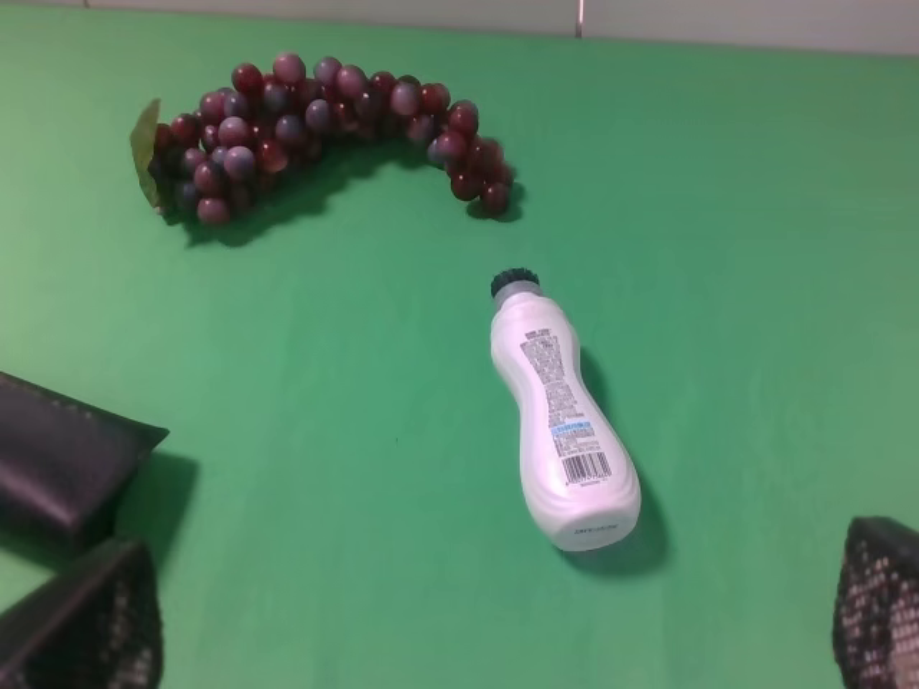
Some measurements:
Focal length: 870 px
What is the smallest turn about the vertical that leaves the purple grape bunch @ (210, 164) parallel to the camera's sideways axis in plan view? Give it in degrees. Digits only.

2

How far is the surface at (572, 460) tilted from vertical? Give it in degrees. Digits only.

86

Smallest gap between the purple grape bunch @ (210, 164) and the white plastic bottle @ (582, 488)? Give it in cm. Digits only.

7.3

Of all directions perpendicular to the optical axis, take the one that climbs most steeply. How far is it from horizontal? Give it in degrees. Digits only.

40

